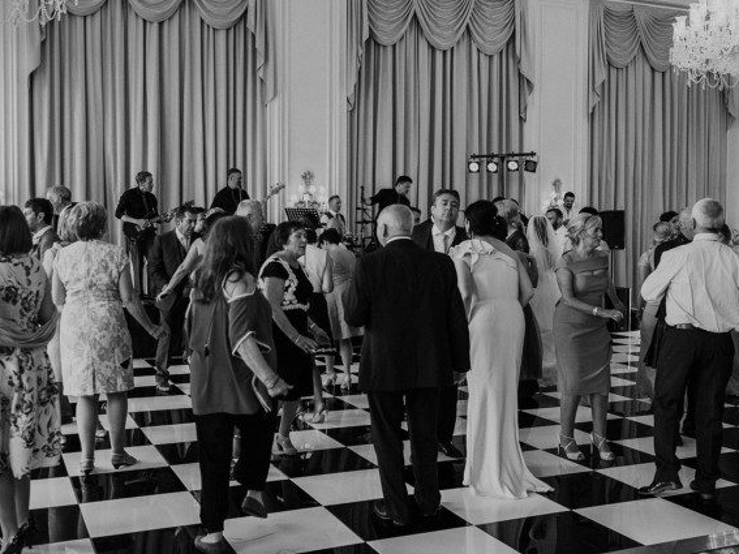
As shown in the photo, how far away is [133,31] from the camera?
11.2 meters

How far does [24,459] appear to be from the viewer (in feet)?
11.7

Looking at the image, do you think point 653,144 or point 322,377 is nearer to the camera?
point 322,377

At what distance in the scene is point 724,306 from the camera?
4404mm

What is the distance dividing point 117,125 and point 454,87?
476 centimetres

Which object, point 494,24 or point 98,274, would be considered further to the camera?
point 494,24

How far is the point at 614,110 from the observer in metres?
14.0

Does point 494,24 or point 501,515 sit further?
point 494,24

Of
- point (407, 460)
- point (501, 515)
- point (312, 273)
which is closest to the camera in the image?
point (501, 515)

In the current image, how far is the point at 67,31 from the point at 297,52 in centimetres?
283

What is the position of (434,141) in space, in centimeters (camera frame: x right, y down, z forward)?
(93, -194, 1286)

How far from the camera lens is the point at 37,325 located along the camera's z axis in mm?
3717

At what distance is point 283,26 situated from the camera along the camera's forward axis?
1167 centimetres

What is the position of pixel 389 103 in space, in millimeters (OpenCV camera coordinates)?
(274, -2422, 12561)

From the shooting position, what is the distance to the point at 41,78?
1087 centimetres

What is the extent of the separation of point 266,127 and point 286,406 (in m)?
7.11

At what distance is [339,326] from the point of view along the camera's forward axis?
24.6 feet

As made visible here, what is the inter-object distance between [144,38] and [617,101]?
7.23 metres

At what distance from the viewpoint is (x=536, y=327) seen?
20.7 feet

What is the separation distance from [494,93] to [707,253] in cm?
908

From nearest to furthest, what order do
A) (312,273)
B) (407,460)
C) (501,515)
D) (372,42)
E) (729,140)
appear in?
(501,515) < (407,460) < (312,273) < (372,42) < (729,140)

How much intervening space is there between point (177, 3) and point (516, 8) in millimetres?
4941

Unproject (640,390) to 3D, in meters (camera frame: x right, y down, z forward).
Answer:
(2.02, 0.84, 6.68)
